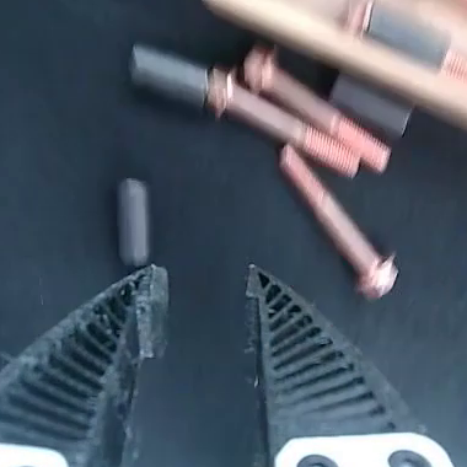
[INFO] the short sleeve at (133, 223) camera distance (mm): 262
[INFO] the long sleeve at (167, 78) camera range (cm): 24.4
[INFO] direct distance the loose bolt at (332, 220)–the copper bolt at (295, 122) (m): 0.048
